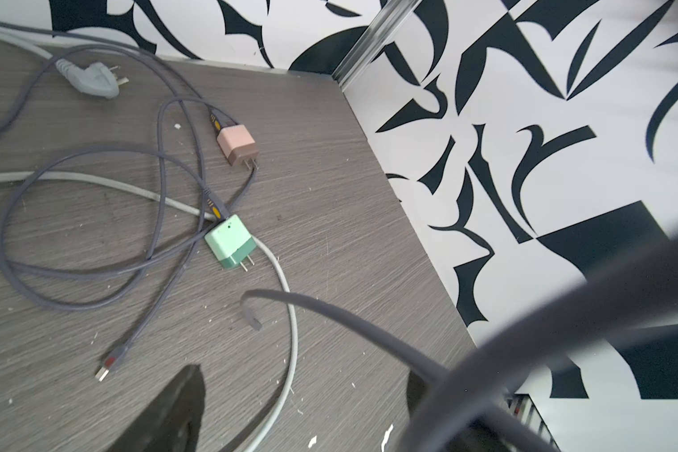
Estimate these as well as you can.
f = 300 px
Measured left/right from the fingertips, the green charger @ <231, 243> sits 7.7 cm to the left.
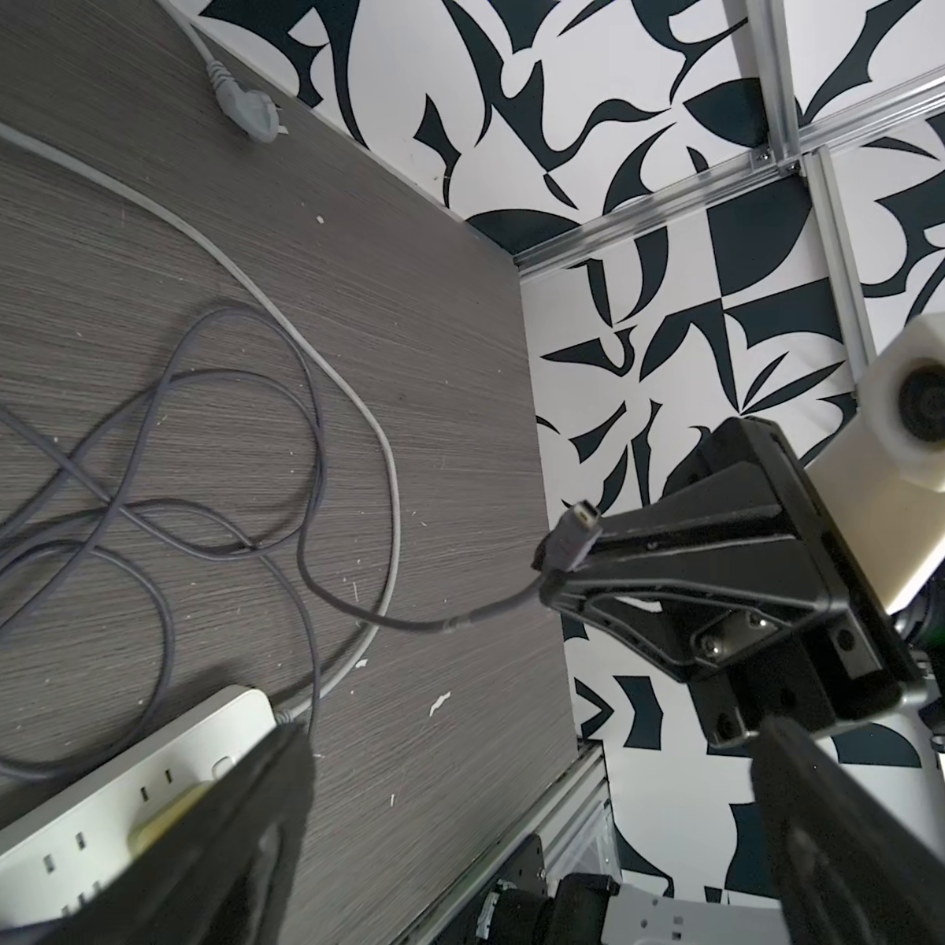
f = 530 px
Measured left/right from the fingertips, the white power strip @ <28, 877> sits 22.3 cm to the left.
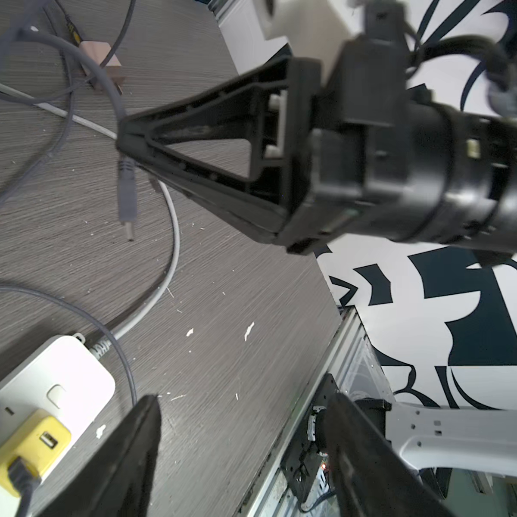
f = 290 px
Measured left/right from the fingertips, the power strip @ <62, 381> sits 15.0 cm to the left.
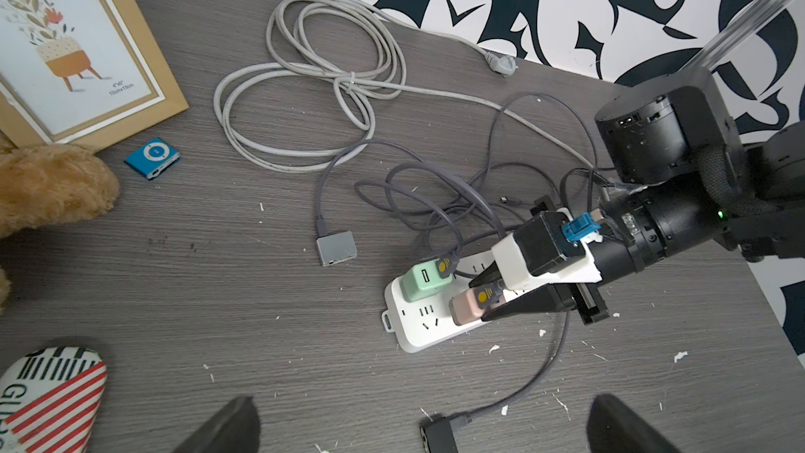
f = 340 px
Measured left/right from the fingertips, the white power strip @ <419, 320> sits 0.3 cm to the right.
